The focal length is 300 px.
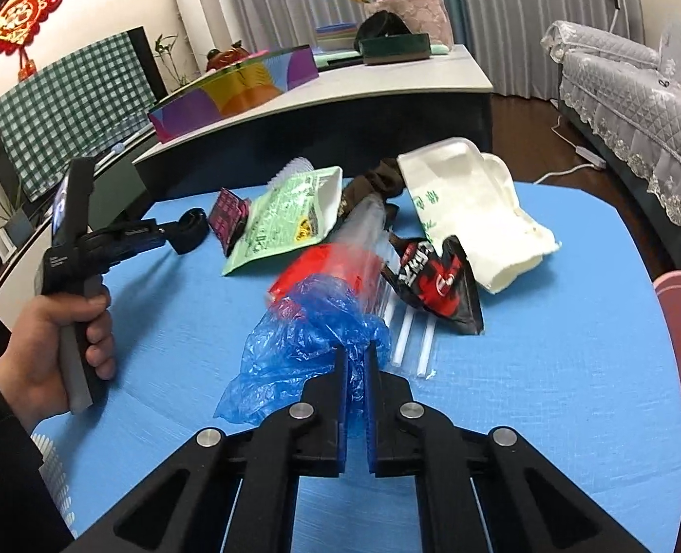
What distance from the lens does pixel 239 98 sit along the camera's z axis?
1.109 feet

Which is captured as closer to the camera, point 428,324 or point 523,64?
point 428,324

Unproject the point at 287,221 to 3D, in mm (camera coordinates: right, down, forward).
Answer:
(-44, -46, 246)

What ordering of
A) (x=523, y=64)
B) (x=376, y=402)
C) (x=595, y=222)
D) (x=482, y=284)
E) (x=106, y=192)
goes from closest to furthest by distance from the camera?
(x=376, y=402) → (x=482, y=284) → (x=595, y=222) → (x=106, y=192) → (x=523, y=64)

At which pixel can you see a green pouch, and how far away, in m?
(287, 220), 0.247 m

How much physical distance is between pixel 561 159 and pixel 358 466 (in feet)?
3.982

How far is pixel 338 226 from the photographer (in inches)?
9.05

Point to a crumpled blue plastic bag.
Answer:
(302,346)

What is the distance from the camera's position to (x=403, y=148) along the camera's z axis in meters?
0.286

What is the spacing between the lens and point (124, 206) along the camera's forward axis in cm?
112.6

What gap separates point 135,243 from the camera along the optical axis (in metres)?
0.221

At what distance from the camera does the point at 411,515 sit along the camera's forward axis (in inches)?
4.05

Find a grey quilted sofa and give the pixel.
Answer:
[648, 108]

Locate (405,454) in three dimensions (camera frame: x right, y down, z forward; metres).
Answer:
(0.016, 0.044, 0.063)

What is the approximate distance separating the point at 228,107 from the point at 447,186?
318 millimetres

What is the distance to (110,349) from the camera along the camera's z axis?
0.654ft

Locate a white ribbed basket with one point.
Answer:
[56,473]

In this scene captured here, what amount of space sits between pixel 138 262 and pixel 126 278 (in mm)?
29

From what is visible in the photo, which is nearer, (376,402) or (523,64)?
(376,402)

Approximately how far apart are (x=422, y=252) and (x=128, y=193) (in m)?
1.490

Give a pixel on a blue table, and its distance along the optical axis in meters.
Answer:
[550,400], 0.119 meters

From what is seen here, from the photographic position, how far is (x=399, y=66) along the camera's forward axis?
0.396 metres
